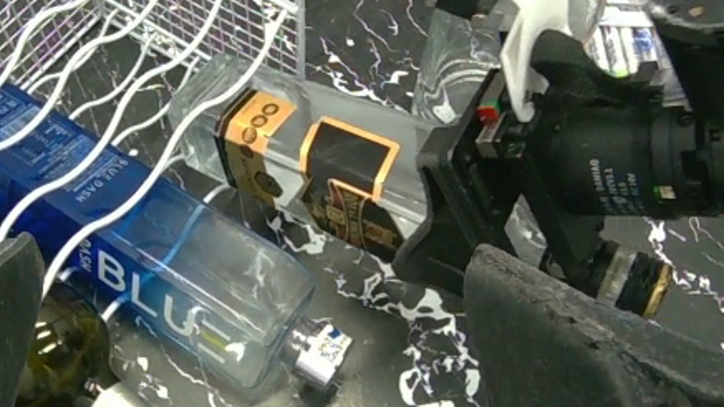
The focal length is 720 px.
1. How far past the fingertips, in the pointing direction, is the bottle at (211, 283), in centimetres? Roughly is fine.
12 cm
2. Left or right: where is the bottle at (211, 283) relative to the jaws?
Left
